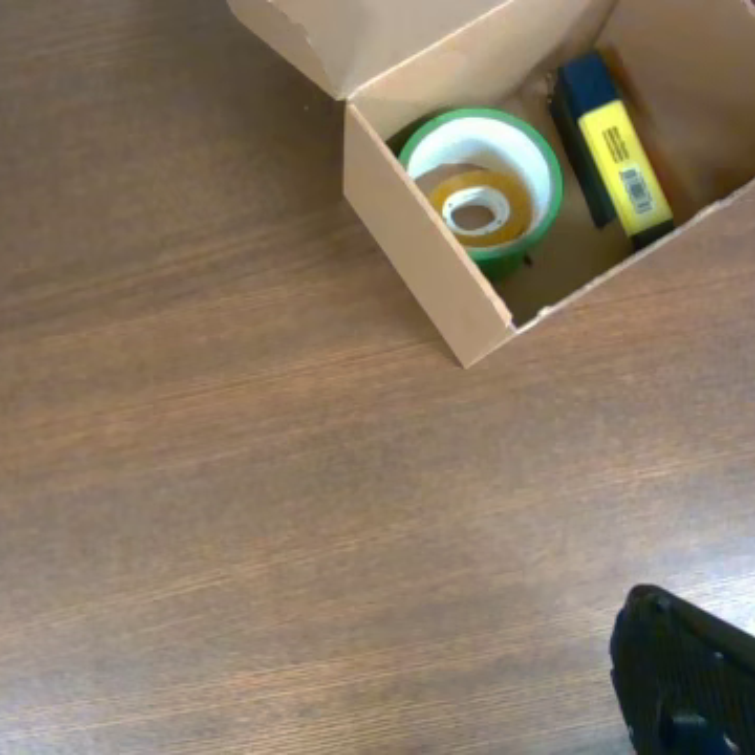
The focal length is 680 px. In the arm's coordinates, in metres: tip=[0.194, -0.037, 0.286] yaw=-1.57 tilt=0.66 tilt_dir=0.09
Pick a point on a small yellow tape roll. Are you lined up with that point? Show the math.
Small yellow tape roll: at (489, 189)
Where the gripper would land if it went straight down: (321, 542)
Error right in the picture ≈ 0.099 m
Error up in the picture ≈ 0.206 m
Picture right, in the arm's axes = (cos(yaw), sin(yaw)) = (cos(-1.57), sin(-1.57)) = (0.001, -1.000)
Picture up, in the arm's axes = (-sin(yaw), cos(yaw)) = (1.000, 0.001)
Move = error right × picture right + error up × picture up = 0.099 × (0.001, -1.000) + 0.206 × (1.000, 0.001) = (0.206, -0.099) m
New position = tip + move = (0.194, -0.037) + (0.206, -0.099) = (0.400, -0.136) m
Distance to move = √(0.206² + (-0.099)²) = 0.229 m
Lined up (within 0.02 m)? 0.229 ≥ 0.02, so no
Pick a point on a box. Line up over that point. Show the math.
Box: at (732, 105)
Where the gripper would land if it went straight down: (321, 542)
Error right in the picture ≈ 0.225 m
Error up in the picture ≈ 0.236 m
Picture right, in the arm's axes = (cos(yaw), sin(yaw)) = (cos(-1.57), sin(-1.57)) = (0.001, -1.000)
Picture up, in the arm's axes = (-sin(yaw), cos(yaw)) = (1.000, 0.001)
Move = error right × picture right + error up × picture up = 0.225 × (0.001, -1.000) + 0.236 × (1.000, 0.001) = (0.236, -0.225) m
New position = tip + move = (0.194, -0.037) + (0.236, -0.225) = (0.430, -0.262) m
Distance to move = √(0.236² + (-0.225)²) = 0.326 m
Lined up already (within 0.02 m)? 0.326 ≥ 0.02, so no
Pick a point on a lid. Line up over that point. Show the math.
Lid: at (344, 40)
Where the gripper would land if it went straight down: (321, 542)
Error right in the picture ≈ 0.012 m
Error up in the picture ≈ 0.245 m
Picture right, in the arm's axes = (cos(yaw), sin(yaw)) = (cos(-1.57), sin(-1.57)) = (0.001, -1.000)
Picture up, in the arm's axes = (-sin(yaw), cos(yaw)) = (1.000, 0.001)
Move = error right × picture right + error up × picture up = 0.012 × (0.001, -1.000) + 0.245 × (1.000, 0.001) = (0.245, -0.012) m
New position = tip + move = (0.194, -0.037) + (0.245, -0.012) = (0.439, -0.049) m
Distance to move = √(0.245² + (-0.012)²) = 0.245 m
Lined up already (within 0.02 m)? 0.245 ≥ 0.02, so no
